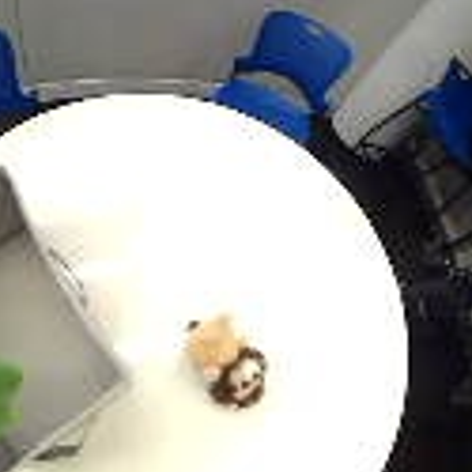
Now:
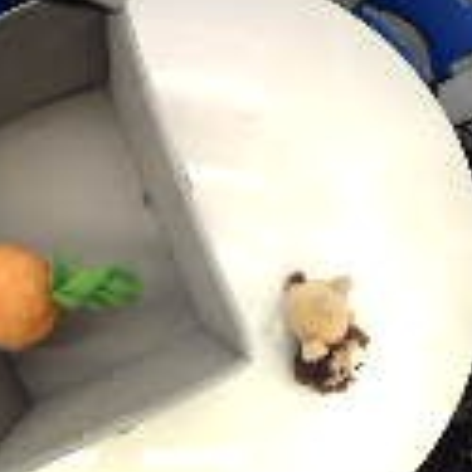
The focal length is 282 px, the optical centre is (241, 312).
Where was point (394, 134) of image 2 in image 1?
[255, 188]
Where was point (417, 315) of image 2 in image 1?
[320, 323]
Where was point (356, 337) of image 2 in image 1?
[247, 355]
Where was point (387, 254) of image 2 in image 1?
[271, 285]
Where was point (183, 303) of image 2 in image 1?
[111, 366]
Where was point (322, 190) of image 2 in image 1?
[199, 255]
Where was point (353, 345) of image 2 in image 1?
[245, 361]
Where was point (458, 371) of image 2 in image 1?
[391, 357]
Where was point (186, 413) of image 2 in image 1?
[136, 450]
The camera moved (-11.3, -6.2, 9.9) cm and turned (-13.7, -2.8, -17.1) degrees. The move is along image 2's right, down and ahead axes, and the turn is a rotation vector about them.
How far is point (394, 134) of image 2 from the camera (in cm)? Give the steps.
In image 1: (255, 188)
Lens distortion: too large to triangulate
Depth by eye ~ 39.9 cm
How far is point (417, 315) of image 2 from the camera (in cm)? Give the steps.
In image 1: (320, 323)
Lens distortion: too large to triangulate
Depth by eye ~ 43.3 cm
